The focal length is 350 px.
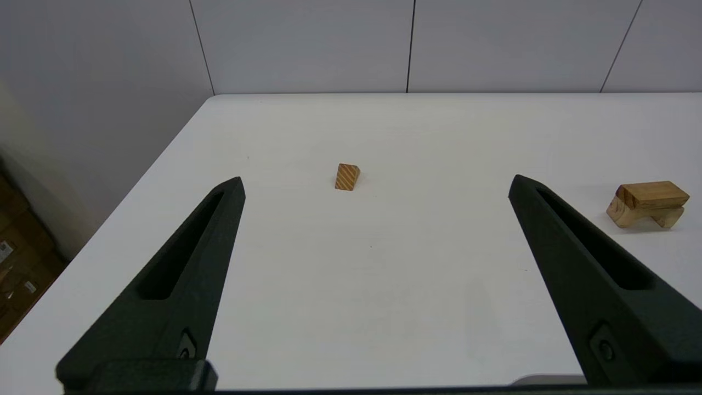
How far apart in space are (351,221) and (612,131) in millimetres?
491

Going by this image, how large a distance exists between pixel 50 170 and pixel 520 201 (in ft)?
3.624

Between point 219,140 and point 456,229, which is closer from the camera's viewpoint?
point 456,229

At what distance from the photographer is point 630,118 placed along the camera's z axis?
63.1 centimetres

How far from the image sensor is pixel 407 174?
0.496m

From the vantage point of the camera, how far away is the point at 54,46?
26.21 inches

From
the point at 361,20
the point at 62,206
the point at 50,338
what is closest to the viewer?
the point at 50,338

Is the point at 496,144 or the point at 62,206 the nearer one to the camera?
the point at 496,144

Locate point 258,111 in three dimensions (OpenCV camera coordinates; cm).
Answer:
(-18.2, -16.8, 65.7)

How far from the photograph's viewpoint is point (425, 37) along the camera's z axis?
65.9 centimetres

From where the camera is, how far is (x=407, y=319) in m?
0.319

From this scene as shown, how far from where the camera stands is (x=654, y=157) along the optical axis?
530 millimetres

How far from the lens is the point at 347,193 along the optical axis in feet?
1.516

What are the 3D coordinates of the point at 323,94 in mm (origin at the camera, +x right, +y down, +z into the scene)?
(-66, -220, 719)

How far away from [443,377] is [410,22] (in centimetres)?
59.2

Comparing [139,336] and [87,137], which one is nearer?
[139,336]

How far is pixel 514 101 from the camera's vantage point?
27.09 inches

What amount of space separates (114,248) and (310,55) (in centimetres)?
47.9

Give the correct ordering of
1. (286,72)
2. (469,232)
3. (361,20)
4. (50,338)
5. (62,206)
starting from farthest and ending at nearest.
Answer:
(62,206), (286,72), (361,20), (469,232), (50,338)

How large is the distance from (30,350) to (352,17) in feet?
2.072

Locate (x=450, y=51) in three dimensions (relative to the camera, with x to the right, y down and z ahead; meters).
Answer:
(0.181, -0.289, 0.675)

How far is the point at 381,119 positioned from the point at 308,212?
0.895 feet

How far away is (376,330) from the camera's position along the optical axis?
311 millimetres
